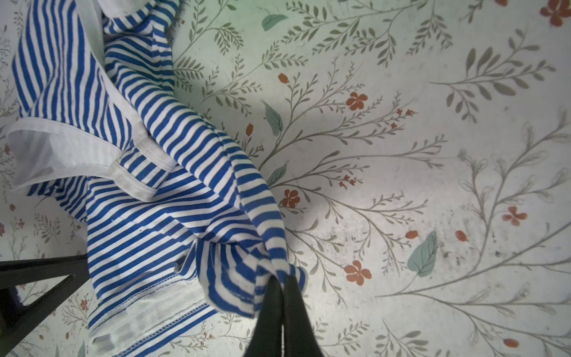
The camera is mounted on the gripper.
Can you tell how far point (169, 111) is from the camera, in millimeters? About 154 mm.
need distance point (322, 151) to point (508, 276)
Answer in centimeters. About 14.7 cm.
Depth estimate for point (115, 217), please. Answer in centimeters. About 18.8 cm.
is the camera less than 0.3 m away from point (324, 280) Yes.
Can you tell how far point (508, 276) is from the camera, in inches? About 5.3 in.
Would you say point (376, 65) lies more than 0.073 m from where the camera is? Yes.
